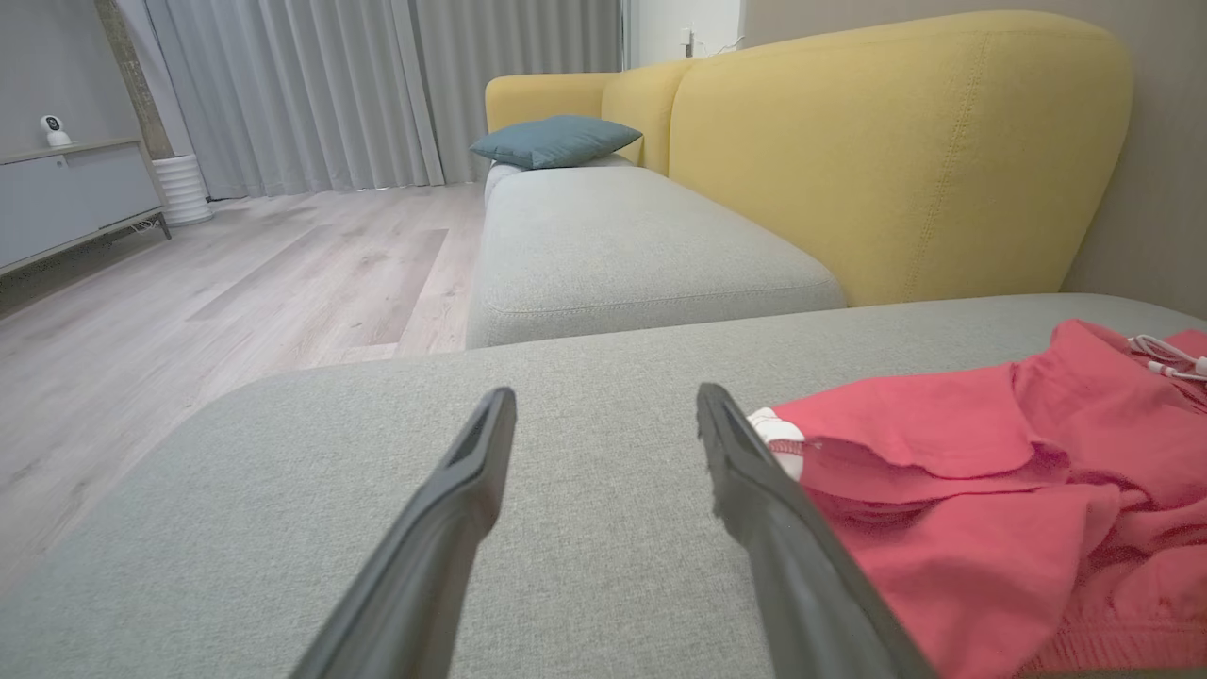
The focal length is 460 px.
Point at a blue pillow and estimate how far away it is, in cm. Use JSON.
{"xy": [563, 140], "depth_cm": 160.9}
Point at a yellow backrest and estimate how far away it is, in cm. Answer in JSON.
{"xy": [911, 142], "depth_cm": 59.5}
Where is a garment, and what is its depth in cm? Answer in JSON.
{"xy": [1003, 479], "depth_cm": 19.6}
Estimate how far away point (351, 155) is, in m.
3.304
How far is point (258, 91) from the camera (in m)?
3.013
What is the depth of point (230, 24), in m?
2.812
